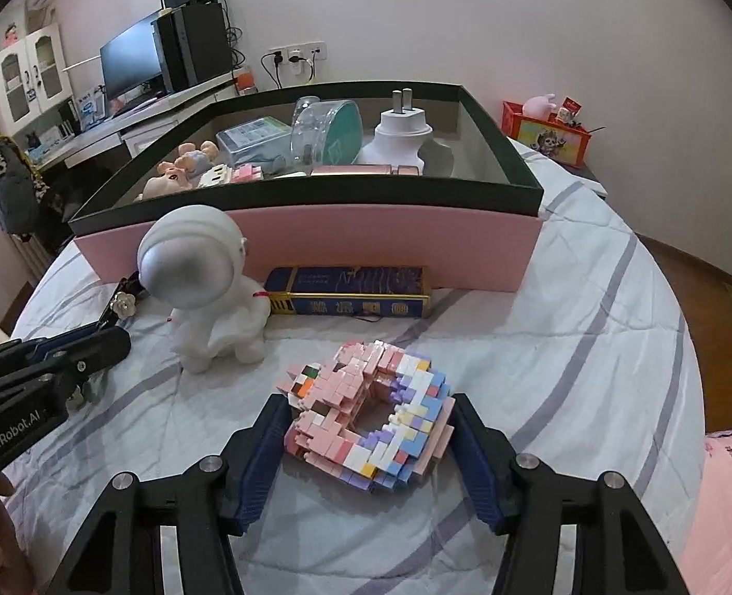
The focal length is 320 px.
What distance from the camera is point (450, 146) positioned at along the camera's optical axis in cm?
27.4

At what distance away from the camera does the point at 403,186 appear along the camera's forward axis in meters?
0.121

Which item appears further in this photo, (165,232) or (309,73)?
(309,73)

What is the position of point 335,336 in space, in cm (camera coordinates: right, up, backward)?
(-1.4, -1.7, -14.1)

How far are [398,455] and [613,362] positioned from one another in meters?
0.116

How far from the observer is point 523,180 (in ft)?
0.430

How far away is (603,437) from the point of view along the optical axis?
0.095 metres

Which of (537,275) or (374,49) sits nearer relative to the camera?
(537,275)

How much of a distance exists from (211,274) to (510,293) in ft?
0.451

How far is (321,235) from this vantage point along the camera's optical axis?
141mm

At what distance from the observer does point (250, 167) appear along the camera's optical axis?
8.21 inches

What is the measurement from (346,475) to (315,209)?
10.2 cm

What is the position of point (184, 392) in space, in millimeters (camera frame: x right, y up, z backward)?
(-81, -41, -121)

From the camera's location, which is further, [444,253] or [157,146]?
[157,146]

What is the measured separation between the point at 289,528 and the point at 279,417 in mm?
40

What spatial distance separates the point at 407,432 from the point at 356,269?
0.082 m

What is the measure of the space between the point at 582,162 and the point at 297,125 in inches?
48.26

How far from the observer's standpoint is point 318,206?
130mm

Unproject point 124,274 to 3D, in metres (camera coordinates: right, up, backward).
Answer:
(-0.163, 0.019, -0.171)

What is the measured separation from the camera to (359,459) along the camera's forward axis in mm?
86

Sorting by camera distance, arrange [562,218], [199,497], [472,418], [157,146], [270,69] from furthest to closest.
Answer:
[270,69] > [157,146] > [562,218] > [472,418] > [199,497]

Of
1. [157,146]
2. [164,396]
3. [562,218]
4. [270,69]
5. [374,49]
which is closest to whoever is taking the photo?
[164,396]

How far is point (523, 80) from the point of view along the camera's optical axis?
0.952m
